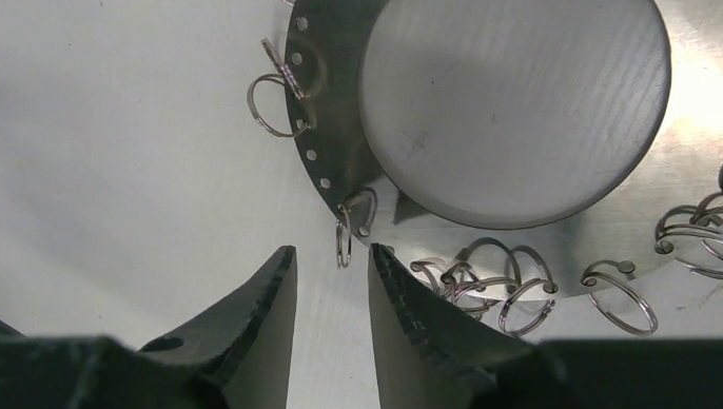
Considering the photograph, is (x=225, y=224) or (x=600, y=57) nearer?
(x=600, y=57)

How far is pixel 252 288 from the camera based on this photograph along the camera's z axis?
10.3cm

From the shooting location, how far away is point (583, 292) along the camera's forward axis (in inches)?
6.01

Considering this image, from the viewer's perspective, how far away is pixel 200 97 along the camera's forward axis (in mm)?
181

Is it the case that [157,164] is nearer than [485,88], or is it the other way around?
[485,88]

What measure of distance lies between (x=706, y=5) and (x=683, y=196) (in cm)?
5.0

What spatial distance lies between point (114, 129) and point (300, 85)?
10.4 cm

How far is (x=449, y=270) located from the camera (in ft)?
0.55

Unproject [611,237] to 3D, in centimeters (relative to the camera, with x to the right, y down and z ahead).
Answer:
(7.6, 1.0, 14.3)

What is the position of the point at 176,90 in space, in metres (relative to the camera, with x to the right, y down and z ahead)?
(-0.077, -0.048, 0.184)

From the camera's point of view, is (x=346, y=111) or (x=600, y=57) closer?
(x=600, y=57)

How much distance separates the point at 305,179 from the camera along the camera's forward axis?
0.18m

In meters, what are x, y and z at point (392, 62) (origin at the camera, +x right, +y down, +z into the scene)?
(0.010, -0.046, 0.148)

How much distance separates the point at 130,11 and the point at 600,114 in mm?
178

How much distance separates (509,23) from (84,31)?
17.7 centimetres

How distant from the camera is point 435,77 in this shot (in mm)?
145

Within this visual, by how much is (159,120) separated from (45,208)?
11.2 cm

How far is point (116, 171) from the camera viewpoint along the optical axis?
0.21 metres

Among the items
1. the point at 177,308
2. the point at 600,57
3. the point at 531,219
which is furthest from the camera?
the point at 177,308

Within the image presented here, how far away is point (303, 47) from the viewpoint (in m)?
0.15

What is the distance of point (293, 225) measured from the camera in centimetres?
18.6

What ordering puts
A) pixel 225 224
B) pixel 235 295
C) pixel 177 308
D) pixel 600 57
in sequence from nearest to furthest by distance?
1. pixel 235 295
2. pixel 600 57
3. pixel 225 224
4. pixel 177 308

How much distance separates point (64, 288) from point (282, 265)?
0.721 feet
